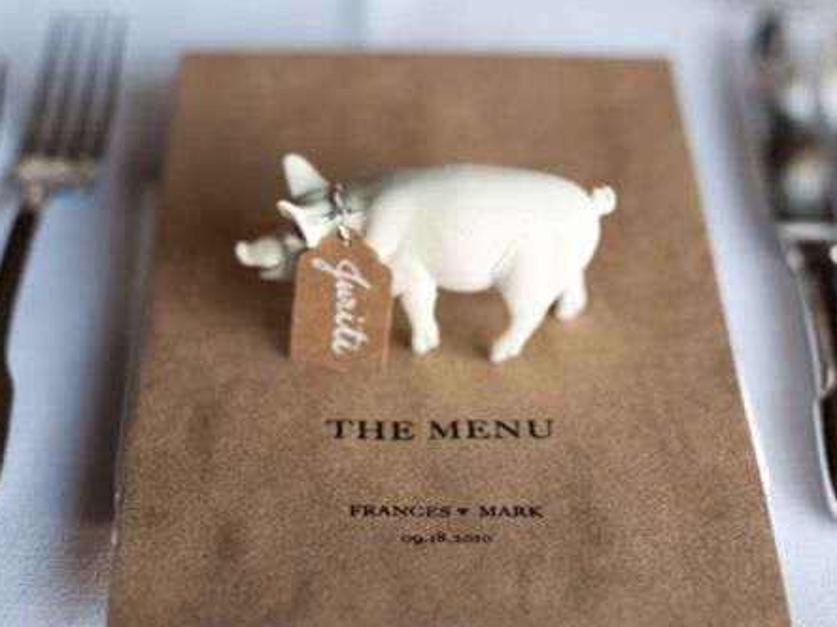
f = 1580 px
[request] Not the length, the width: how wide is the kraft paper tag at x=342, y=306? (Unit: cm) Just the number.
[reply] 2.3
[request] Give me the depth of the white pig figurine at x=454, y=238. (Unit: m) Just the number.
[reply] 0.358
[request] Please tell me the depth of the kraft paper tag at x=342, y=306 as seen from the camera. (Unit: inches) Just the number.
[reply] 14.6
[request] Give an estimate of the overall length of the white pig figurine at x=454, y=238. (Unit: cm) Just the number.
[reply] 8.1
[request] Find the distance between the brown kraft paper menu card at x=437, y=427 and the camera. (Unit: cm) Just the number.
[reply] 36.8
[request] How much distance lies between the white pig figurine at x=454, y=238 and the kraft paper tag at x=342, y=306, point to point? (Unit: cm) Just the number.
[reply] 3.3
